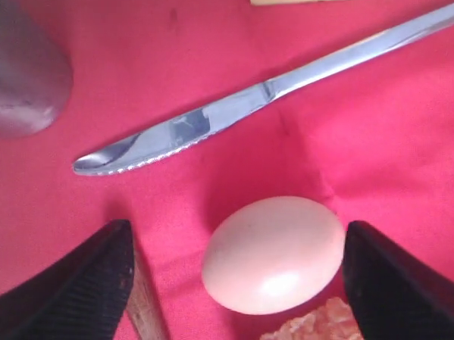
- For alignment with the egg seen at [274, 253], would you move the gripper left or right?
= right
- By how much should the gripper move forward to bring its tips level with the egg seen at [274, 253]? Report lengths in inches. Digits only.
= 0.3
